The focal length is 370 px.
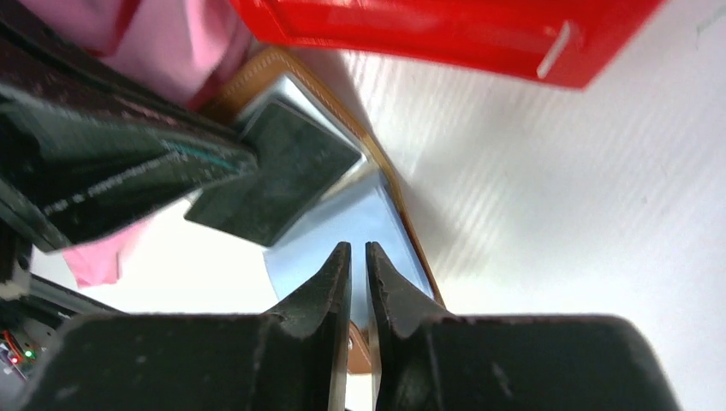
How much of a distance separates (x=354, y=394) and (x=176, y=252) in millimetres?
169

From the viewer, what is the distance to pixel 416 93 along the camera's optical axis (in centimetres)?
16.5

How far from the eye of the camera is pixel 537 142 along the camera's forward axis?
0.526 feet

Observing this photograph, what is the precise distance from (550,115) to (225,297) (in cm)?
24.0

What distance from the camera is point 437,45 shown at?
119mm

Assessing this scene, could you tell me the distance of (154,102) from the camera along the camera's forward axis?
137mm

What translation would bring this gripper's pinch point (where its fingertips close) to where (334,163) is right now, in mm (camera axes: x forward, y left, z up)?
(31, 12, 38)

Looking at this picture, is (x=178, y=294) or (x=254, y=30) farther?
(x=178, y=294)

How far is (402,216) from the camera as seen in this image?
0.19m

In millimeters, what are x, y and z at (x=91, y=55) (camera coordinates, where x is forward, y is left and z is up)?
(128, 94, 53)

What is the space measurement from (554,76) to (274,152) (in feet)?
0.39

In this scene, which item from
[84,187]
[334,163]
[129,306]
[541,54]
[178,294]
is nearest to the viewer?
[541,54]

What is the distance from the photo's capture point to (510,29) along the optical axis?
107mm

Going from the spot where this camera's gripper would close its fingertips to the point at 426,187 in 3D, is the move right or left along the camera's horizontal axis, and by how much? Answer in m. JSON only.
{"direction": "right", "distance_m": 0.034}

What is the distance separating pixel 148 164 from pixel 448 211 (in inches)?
5.34

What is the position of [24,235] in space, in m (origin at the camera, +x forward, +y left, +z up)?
(0.129, 0.119, -0.010)

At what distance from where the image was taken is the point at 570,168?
0.530 ft

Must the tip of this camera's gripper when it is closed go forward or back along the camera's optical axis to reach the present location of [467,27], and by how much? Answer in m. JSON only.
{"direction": "back", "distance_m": 0.039}

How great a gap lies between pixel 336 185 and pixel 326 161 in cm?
1.8

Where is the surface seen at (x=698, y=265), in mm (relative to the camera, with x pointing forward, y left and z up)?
(165, -152, -27)

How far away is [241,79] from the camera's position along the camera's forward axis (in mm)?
159

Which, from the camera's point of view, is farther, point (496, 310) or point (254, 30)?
point (496, 310)

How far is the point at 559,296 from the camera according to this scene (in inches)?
7.59

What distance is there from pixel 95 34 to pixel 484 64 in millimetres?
141

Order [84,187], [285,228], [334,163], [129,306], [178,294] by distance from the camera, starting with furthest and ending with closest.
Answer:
[129,306]
[178,294]
[285,228]
[334,163]
[84,187]

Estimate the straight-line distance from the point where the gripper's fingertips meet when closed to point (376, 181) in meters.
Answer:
0.04

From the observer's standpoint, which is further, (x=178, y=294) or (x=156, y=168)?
(x=178, y=294)
